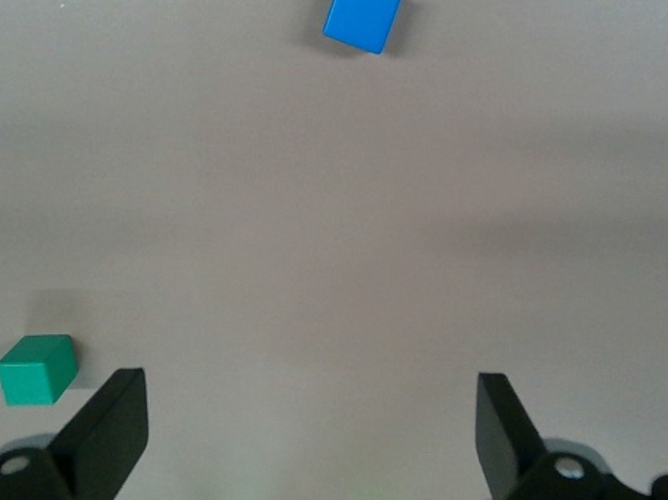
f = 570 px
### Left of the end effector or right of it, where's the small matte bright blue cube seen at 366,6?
Right

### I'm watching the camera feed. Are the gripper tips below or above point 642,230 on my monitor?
Below

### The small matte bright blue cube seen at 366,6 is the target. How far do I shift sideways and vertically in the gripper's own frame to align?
23 millimetres right, 164 millimetres up

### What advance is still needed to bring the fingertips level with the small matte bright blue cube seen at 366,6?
Around 293 millimetres

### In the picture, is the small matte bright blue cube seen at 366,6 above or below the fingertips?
Above

